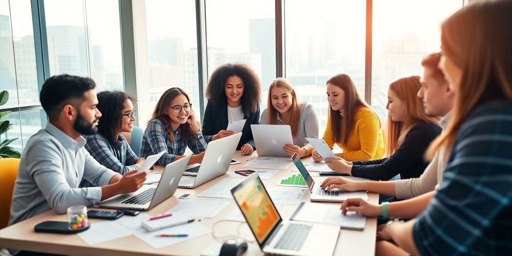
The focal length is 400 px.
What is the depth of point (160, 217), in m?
1.56
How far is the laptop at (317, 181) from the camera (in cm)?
190.5
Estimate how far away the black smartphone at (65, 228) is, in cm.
146.9
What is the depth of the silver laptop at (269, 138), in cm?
284.4
